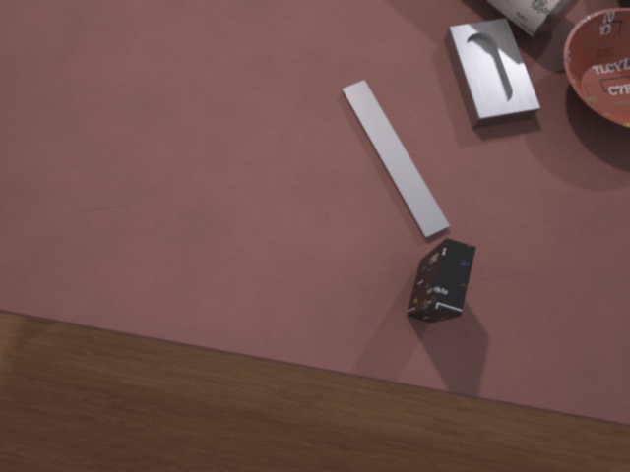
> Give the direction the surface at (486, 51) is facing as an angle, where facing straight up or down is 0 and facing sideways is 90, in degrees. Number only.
0
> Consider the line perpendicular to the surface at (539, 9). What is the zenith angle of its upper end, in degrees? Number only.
70
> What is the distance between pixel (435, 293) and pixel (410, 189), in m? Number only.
0.103
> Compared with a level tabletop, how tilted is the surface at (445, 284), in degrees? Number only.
0
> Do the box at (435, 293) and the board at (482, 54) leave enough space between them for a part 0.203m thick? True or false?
false
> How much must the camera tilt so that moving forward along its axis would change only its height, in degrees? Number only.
15
